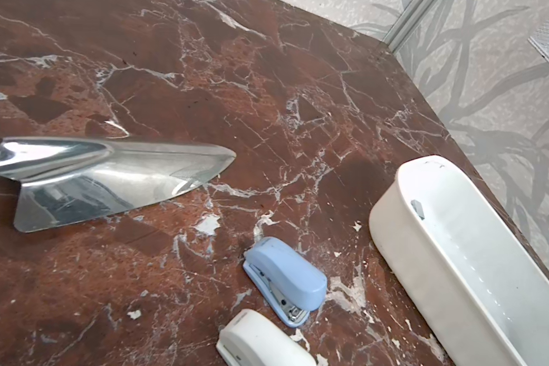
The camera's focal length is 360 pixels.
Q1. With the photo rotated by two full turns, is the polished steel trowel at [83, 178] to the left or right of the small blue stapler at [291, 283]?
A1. left

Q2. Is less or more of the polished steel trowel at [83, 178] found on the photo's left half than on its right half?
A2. more

